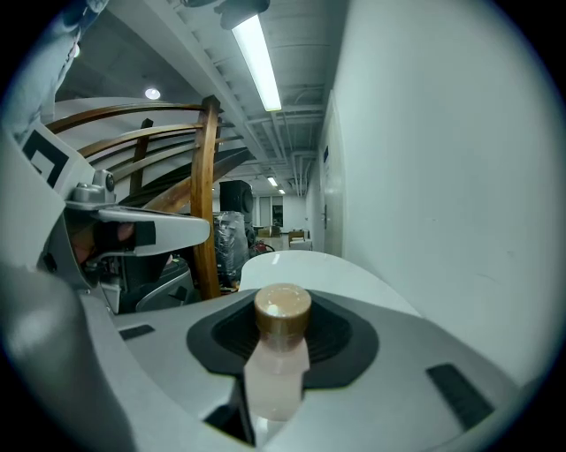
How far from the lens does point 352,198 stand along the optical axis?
2.511ft

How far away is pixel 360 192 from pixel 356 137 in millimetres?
314

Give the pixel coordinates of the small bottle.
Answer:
(276, 372)

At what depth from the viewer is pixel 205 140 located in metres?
0.963

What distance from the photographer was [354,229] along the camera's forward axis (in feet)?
2.482

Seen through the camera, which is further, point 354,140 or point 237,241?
point 237,241

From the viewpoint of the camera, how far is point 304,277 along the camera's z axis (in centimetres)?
54.2

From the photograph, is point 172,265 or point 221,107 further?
point 221,107

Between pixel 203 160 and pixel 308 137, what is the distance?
182.0 cm

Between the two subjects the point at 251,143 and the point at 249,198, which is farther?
the point at 249,198

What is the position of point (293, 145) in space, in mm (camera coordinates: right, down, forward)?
(174, -1510, 2295)

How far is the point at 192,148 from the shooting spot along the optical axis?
885mm

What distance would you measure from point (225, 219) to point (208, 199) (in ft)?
1.370

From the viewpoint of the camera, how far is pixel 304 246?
376.2 cm

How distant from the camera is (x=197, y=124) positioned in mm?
873

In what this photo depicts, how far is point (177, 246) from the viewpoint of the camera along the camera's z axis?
4.06 inches

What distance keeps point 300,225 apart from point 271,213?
98.7cm

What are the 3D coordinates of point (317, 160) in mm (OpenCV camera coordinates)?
(586, -1122, 2134)
